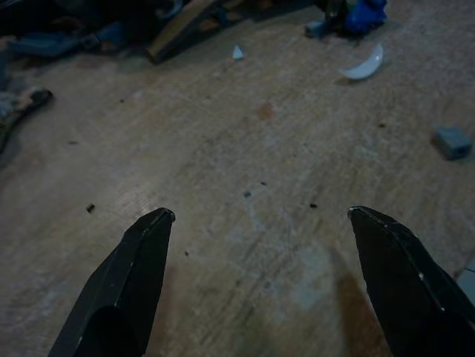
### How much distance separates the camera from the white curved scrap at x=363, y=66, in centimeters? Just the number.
19.9

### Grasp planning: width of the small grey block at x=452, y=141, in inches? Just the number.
0.8

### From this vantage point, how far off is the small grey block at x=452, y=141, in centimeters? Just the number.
14.7

